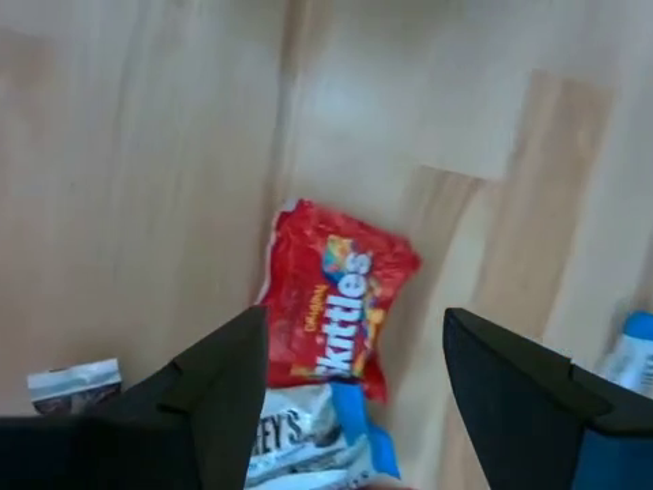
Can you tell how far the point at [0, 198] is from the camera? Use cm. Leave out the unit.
15.6

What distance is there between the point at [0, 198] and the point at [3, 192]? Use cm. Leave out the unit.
0.2

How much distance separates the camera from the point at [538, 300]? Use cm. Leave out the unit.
21.0

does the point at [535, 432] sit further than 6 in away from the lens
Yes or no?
no

